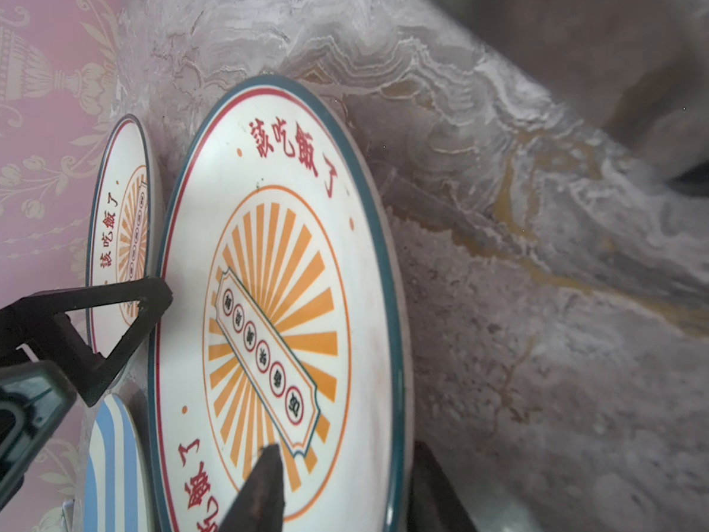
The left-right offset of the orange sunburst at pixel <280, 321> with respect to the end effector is 2.2 centimetres left.
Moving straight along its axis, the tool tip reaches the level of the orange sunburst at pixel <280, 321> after 6.8 centimetres.
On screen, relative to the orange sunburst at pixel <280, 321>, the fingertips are lower.
